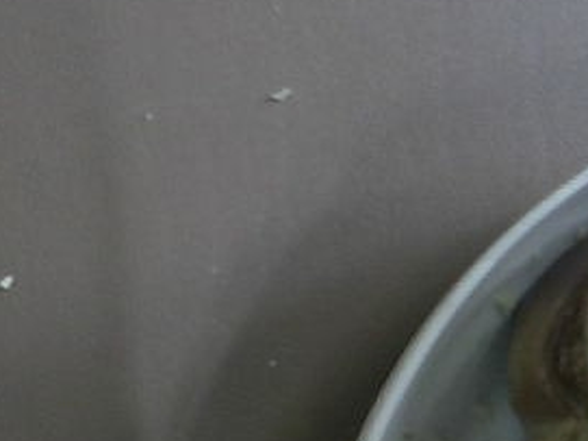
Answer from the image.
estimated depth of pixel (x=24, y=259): 16 centimeters
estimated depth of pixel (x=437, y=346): 18 centimeters
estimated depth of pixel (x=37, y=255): 16 centimeters
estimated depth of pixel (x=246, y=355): 18 centimeters
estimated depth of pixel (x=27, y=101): 16 centimeters
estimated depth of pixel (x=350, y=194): 18 centimeters
